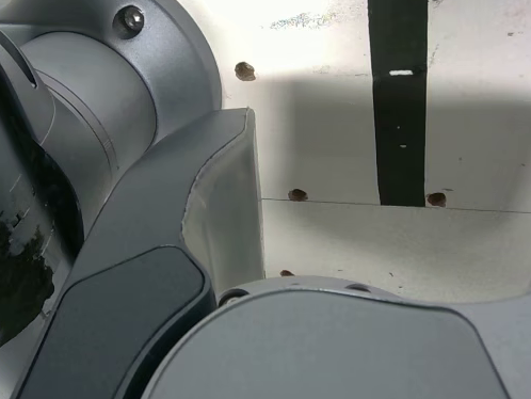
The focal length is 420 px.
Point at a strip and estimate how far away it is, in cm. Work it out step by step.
Position in the image: (400, 54)
Edge pixels: (370, 50), (427, 50)
Size in the image = 427 - 370 = 57 px
Physical size: about 2.0 cm
Depth = focal length * physical size / size in the image = 420 * 2.0 / 57 = 14.7 cm
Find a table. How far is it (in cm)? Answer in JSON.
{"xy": [509, 34], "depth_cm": 14.0}
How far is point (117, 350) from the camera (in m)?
0.060
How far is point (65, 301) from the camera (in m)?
0.068
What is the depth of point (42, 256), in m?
0.121
